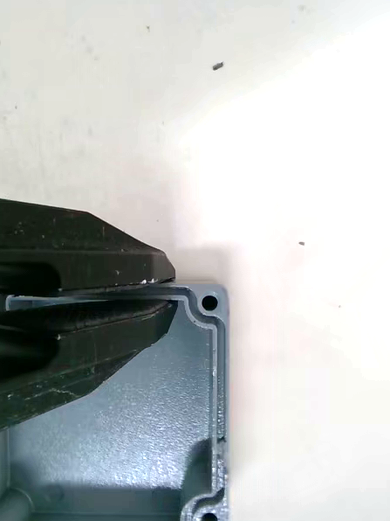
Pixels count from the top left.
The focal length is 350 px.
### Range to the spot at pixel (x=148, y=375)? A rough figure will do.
4in

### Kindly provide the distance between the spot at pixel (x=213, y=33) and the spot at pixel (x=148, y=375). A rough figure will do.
4in

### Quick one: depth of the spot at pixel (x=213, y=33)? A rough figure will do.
4in

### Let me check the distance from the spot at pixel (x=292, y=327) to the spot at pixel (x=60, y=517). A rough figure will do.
3in

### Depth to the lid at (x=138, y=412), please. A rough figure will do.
4in

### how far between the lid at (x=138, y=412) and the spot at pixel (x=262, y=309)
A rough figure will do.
2in

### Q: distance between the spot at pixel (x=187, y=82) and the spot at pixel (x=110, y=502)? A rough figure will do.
5in

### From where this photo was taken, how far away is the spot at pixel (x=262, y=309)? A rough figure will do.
4in

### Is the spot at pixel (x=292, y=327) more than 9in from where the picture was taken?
no

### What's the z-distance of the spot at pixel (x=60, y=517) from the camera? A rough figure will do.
4in

